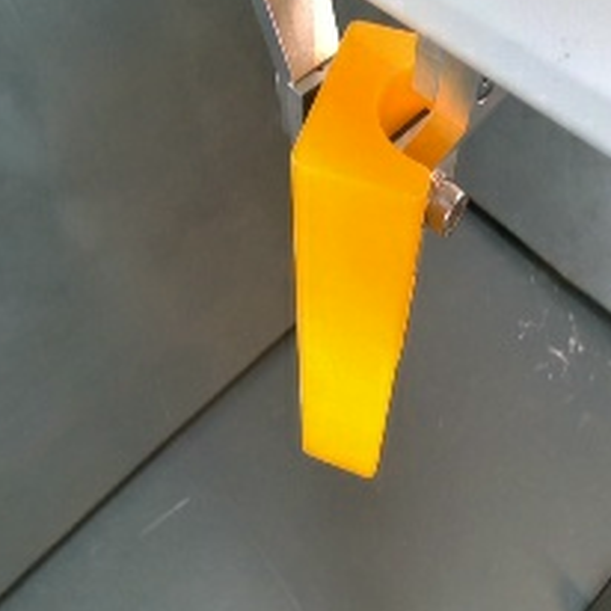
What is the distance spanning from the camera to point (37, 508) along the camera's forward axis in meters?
0.244

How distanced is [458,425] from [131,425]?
0.639 feet

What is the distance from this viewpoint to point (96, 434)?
257 millimetres

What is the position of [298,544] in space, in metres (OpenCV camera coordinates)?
(-0.004, 0.099, 0.252)

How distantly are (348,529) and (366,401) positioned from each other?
0.388 feet

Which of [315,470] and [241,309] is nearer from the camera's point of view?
[315,470]

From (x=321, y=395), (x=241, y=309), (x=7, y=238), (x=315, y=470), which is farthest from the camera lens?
(x=241, y=309)

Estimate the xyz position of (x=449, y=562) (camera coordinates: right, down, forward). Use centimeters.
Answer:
(7.8, 10.5, 24.4)

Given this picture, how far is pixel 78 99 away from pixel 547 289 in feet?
1.035

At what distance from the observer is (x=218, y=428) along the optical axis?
0.943ft

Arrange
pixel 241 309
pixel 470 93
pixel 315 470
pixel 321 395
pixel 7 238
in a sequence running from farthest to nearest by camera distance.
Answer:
pixel 241 309, pixel 315 470, pixel 7 238, pixel 321 395, pixel 470 93

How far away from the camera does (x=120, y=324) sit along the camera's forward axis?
0.262 meters

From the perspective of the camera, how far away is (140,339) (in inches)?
10.53

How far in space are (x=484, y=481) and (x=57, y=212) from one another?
26.1 cm

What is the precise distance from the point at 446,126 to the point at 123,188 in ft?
0.657

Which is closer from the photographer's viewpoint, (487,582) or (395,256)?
(395,256)

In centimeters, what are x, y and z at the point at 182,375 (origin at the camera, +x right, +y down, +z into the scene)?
(-7.3, 3.1, 27.9)

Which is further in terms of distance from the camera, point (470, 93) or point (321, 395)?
point (321, 395)

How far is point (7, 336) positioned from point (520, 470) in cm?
28.6

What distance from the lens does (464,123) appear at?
0.111 meters

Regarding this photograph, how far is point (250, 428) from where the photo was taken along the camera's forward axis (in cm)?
28.7

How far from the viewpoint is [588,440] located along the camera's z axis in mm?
275

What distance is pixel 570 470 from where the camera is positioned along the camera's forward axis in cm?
26.6
